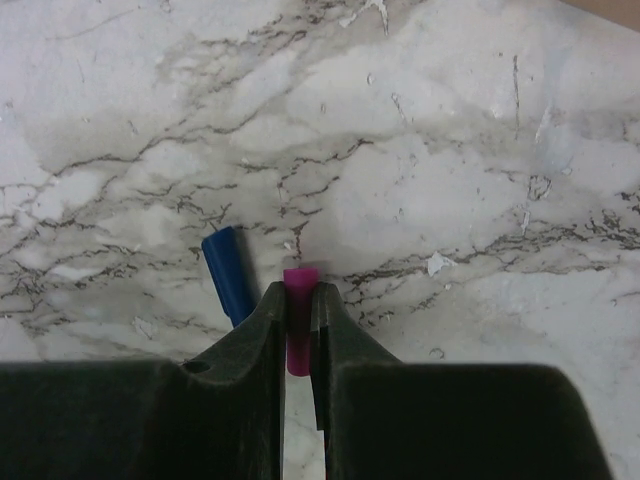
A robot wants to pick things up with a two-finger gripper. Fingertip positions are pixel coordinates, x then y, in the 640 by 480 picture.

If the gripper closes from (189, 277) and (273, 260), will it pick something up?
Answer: Yes

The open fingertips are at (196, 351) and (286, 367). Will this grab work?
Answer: No

